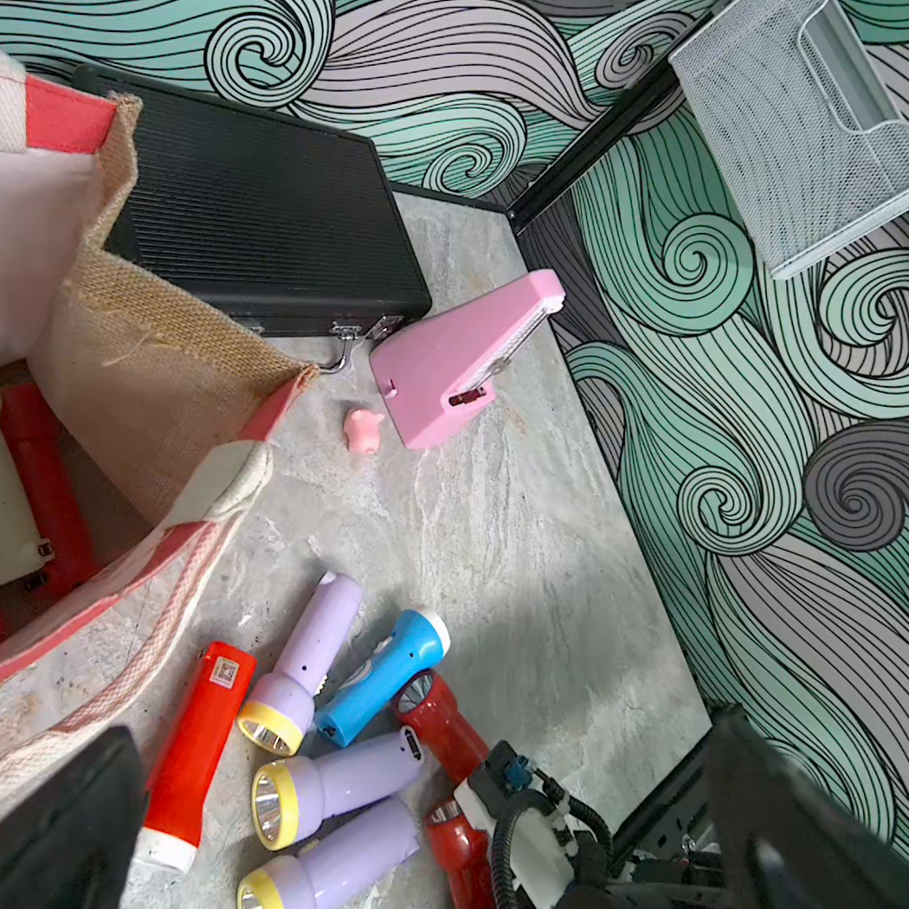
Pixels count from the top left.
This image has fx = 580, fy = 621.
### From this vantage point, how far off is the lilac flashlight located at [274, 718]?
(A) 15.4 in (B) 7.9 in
(A)

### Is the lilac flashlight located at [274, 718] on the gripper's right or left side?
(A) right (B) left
(B)

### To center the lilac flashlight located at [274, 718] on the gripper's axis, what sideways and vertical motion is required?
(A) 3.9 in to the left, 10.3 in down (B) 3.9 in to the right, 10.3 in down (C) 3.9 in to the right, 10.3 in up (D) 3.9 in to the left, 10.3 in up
(A)

